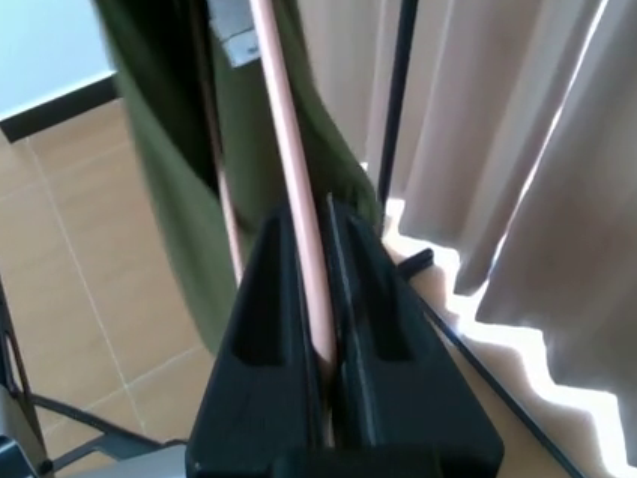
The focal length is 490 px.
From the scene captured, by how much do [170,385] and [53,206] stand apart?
75.2 cm

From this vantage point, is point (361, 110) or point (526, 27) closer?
point (526, 27)

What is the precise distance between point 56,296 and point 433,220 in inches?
39.62

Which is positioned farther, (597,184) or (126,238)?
(126,238)

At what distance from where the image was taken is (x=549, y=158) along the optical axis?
79.8 cm

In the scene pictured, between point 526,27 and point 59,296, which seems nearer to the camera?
point 526,27

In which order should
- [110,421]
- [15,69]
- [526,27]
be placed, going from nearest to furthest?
[526,27]
[110,421]
[15,69]

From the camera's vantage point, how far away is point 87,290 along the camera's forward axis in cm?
126.9

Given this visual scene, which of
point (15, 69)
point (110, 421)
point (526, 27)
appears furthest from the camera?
point (15, 69)

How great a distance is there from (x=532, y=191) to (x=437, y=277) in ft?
1.179

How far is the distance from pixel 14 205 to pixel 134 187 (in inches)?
16.07

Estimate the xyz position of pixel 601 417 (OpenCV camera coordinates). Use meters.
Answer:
(0.537, 0.339, 0.966)

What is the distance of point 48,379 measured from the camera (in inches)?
44.67

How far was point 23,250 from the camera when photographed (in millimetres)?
1371

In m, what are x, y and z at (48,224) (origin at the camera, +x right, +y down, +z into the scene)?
(-0.824, -0.043, 1.417)

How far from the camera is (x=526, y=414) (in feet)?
3.199

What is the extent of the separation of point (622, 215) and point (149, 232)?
1.120 meters

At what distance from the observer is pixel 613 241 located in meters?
0.798

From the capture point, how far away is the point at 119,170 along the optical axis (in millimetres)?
1512

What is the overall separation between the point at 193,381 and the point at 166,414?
3.60 inches

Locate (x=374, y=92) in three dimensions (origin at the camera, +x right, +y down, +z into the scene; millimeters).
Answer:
(120, -314, 1049)

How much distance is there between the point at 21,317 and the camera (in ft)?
4.074

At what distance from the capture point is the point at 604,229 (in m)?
0.791
